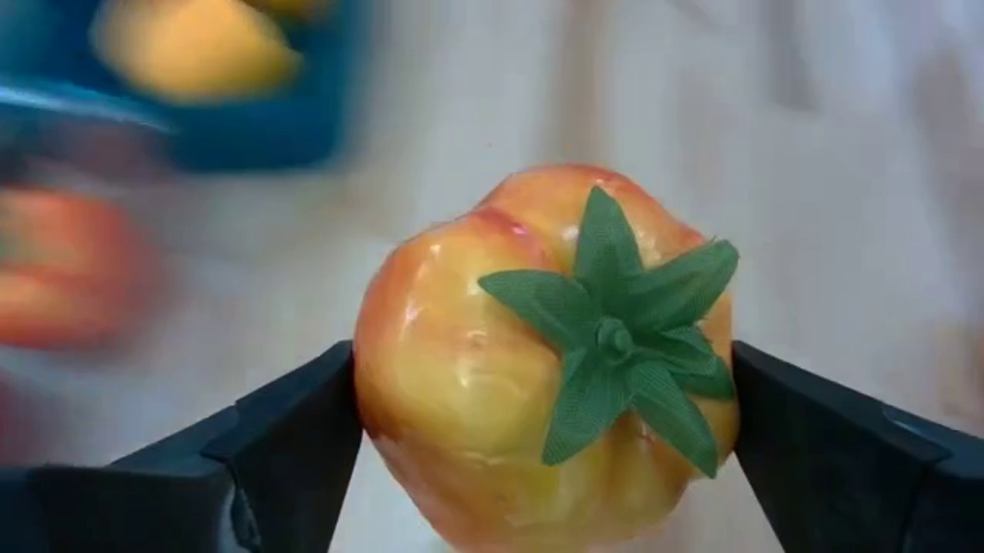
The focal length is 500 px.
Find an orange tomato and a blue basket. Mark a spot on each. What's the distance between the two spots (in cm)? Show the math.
Orange tomato: pixel (80, 263), depth ≈ 22.9 cm
Blue basket: pixel (279, 131), depth ≈ 26.9 cm
Difference across the image ≈ 10.5 cm
Depth difference = 26.9 - 22.9 = 4.0 cm
Distance = √(difference across the image² + depth difference²) = √(10.5² + 4.0²) = 11.2 cm
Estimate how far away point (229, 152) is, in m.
0.285
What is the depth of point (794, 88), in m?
0.300
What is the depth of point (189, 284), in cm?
26.8
